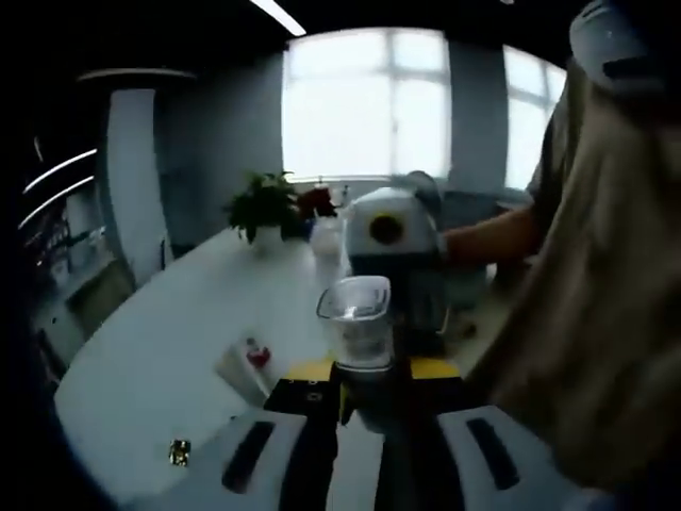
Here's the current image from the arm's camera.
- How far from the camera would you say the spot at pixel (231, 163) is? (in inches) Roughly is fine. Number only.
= 86
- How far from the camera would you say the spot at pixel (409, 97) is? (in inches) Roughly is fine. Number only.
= 69
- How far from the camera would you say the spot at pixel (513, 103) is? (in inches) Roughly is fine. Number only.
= 60
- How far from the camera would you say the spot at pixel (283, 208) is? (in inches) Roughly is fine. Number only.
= 37
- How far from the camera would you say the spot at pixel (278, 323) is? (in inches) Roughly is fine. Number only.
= 23
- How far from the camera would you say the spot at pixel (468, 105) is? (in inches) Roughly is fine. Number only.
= 65
